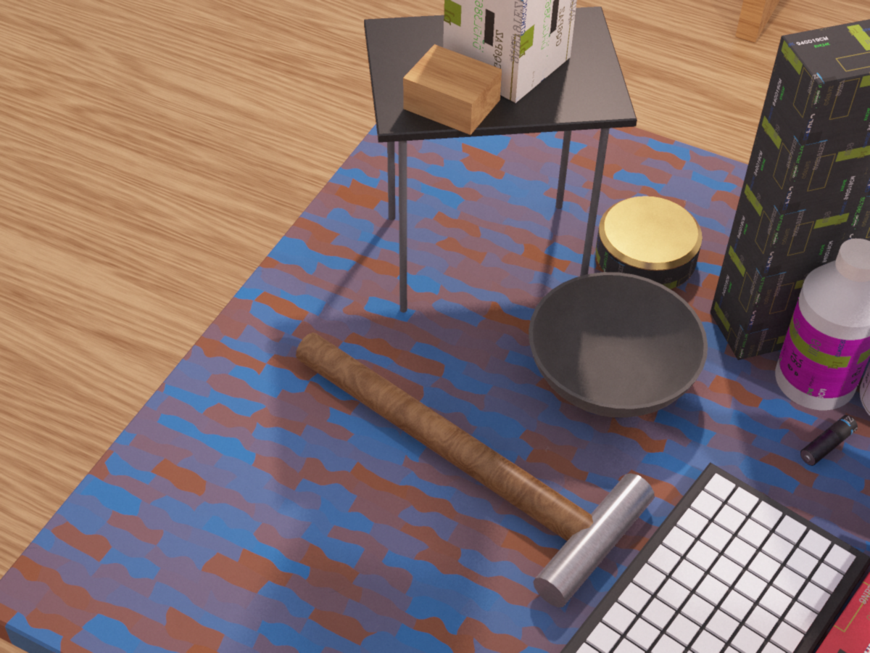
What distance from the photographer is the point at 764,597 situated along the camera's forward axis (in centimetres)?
90.2

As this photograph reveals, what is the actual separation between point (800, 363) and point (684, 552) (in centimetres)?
18.2

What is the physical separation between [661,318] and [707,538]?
0.646 ft

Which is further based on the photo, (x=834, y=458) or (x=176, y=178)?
(x=176, y=178)

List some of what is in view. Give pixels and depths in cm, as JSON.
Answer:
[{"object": "bottle", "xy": [829, 332], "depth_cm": 96.4}, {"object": "hammer", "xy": [494, 472], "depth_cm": 95.7}]

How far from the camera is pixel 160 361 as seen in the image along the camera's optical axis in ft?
5.972

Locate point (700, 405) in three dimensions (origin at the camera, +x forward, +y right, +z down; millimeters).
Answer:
(1029, 204, 60)

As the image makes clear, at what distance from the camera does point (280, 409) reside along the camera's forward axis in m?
1.021

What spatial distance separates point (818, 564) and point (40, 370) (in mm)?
1194

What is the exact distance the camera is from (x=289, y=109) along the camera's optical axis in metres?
2.166

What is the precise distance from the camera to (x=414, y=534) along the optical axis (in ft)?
3.117

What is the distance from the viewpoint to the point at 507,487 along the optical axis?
0.952 m

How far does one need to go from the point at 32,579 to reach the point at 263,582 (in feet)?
0.522

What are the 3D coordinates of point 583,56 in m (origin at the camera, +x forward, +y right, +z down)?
(0.987, 0.110, -0.199)

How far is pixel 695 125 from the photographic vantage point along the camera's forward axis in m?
2.154

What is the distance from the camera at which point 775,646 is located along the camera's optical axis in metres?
0.879

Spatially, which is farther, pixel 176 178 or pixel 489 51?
pixel 176 178

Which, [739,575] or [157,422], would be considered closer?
[739,575]
